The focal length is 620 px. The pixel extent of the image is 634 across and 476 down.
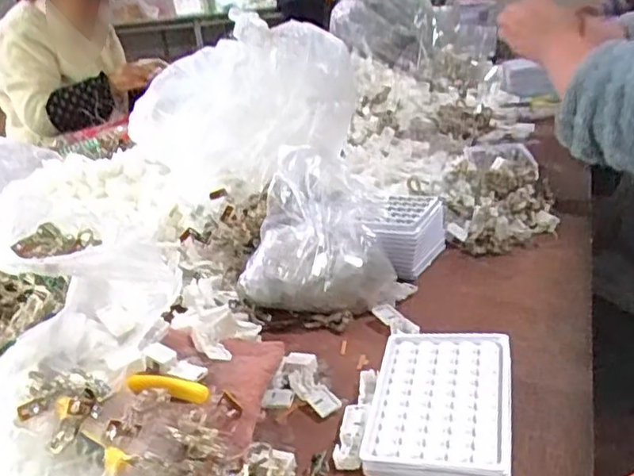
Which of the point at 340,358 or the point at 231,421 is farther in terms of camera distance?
the point at 340,358

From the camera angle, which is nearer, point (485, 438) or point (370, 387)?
point (485, 438)

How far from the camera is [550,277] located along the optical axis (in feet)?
2.11

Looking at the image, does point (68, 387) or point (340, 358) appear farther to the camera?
point (340, 358)

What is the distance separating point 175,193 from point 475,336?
1.553 feet

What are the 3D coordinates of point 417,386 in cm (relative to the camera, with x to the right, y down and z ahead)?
(7.4, 11.0, 45.9)

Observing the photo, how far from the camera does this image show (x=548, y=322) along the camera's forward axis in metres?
0.57

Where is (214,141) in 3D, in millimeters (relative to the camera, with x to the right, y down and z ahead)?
(-142, -133, 856)

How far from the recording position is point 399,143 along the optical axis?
3.525 ft

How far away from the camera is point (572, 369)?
0.51m

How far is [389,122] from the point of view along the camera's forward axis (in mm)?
1111

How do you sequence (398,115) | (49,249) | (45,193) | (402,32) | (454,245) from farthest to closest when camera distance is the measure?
1. (402,32)
2. (398,115)
3. (45,193)
4. (454,245)
5. (49,249)

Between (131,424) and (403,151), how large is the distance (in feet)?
2.39

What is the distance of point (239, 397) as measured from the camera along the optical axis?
453 mm

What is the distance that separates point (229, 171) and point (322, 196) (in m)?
0.26

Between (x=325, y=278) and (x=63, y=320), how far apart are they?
23.4 centimetres

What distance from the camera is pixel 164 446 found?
1.349 feet

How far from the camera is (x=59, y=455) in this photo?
38.5 cm

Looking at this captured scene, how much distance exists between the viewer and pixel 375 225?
2.110 ft

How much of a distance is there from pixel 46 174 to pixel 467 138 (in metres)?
0.70

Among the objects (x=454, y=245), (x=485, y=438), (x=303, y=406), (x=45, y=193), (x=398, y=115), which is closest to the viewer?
(x=485, y=438)

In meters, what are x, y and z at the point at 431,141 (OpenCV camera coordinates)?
(0.191, -0.161, 1.035)

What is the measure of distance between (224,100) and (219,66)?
0.149ft
